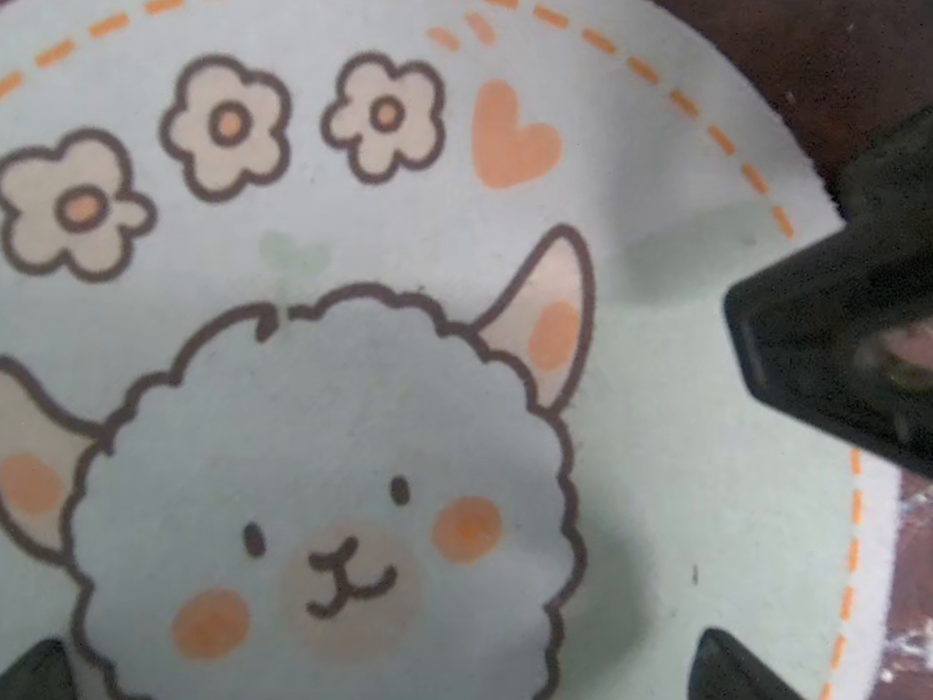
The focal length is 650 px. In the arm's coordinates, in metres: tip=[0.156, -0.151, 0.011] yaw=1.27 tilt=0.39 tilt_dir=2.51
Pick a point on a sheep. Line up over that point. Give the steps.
Sheep: pixel (356, 419)
Going straight down, the gripper lands at: (374, 632)
Gap right in the image ≈ -0.003 m
Gap up in the image ≈ 0.033 m
Image right, in the arm's axes = (cos(yaw), sin(yaw)) = (cos(1.27), sin(1.27)) = (0.296, 0.955)
Image up, in the arm's axes = (-sin(yaw), cos(yaw)) = (-0.955, 0.296)
Move = gap right * image right + gap up * image up = -0.003 * (0.296, 0.955) + 0.033 * (-0.955, 0.296) = (-0.032, 0.007) m
Goal = tip + move = (0.156, -0.151) + (-0.032, 0.007) = (0.124, -0.144) m
Distance to move = sqrt((-0.032)^2 + 0.007^2) = 0.033 m
Lined up before moving (within 0.02 m)? 0.033 >= 0.02, so no
